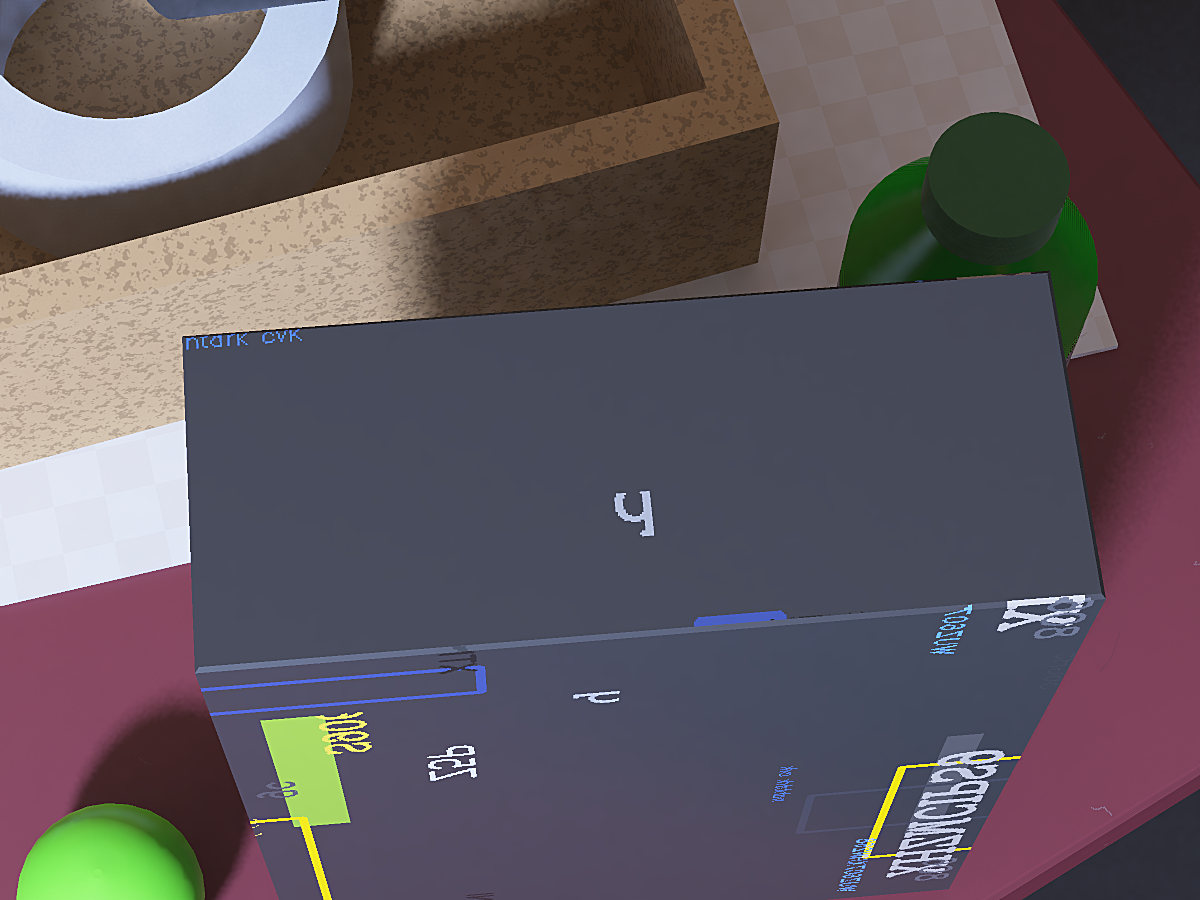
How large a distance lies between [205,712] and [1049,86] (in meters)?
0.282

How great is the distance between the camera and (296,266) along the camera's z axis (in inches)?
26.05

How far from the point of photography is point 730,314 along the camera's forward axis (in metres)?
0.504

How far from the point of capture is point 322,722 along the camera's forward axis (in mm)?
509

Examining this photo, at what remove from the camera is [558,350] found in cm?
50.1

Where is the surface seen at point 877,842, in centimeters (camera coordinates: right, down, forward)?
(6.2, 8.7, 62.8)

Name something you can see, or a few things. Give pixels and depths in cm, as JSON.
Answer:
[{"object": "box", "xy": [638, 589], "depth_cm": 48.4}]

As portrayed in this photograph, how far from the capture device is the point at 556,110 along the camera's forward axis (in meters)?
0.752

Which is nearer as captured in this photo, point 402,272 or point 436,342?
point 436,342

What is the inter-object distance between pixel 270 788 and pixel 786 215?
262mm

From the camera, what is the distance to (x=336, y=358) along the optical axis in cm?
50.0

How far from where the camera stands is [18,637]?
0.698 metres

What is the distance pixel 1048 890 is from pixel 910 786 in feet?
3.035

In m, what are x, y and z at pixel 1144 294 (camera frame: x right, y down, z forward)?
(0.143, -0.041, 0.740)

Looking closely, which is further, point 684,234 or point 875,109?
point 875,109

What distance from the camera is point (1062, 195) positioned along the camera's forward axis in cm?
59.4

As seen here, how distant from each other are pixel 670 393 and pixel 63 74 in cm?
31.3
